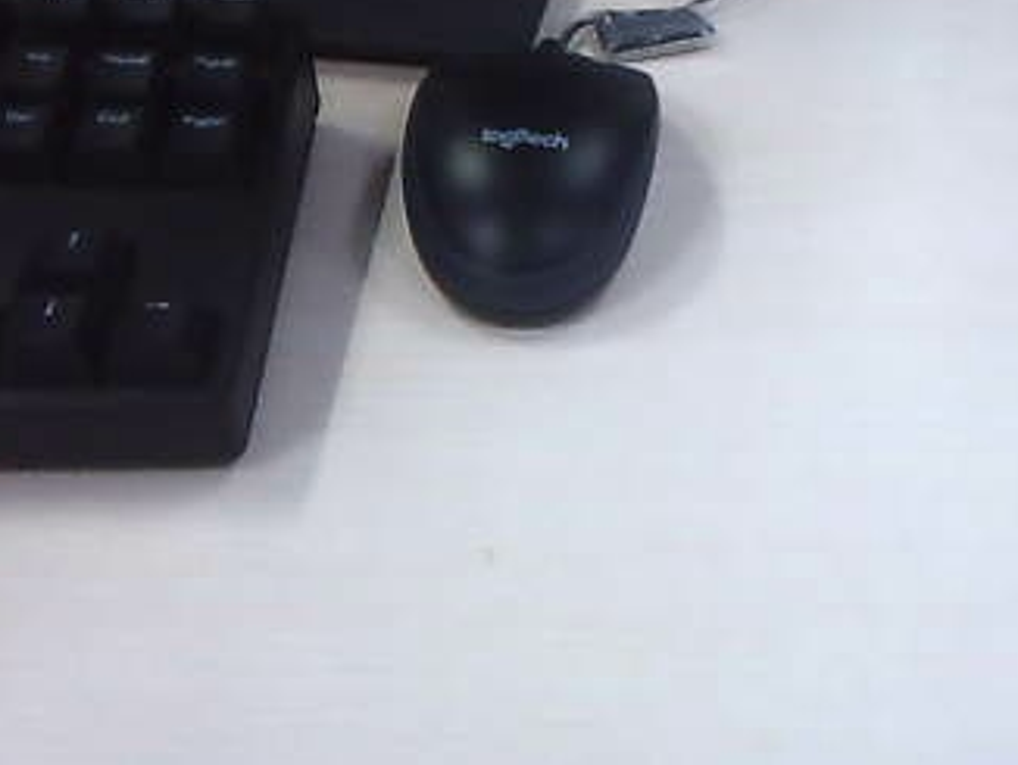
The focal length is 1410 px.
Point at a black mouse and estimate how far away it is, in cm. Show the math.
Location: (526, 145)
Edge pixels: (404, 184), (647, 184)
Size in the image = 647 - 404 = 243 px
True size ~ 5.7 cm
Depth = focal length * true size / size in the image = 1410 * 5.7 / 243 = 33.1 cm
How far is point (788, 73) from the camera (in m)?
0.435
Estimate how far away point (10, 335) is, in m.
0.265
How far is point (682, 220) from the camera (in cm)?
36.6
